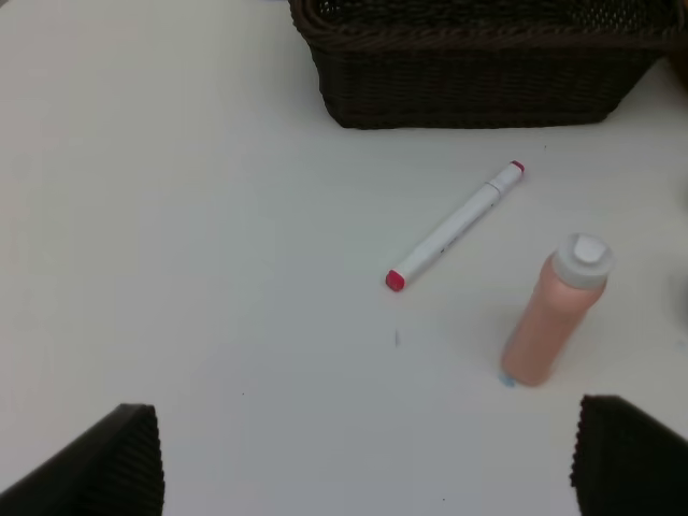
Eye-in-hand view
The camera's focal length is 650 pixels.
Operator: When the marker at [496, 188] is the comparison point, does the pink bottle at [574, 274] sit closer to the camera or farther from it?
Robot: Closer.
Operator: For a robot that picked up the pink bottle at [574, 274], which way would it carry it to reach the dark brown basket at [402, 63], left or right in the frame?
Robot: Left.
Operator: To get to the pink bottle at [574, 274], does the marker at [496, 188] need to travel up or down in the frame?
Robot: Down.
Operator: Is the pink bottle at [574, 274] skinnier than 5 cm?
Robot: Yes.
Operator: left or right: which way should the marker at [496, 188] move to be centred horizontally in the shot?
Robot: Left.
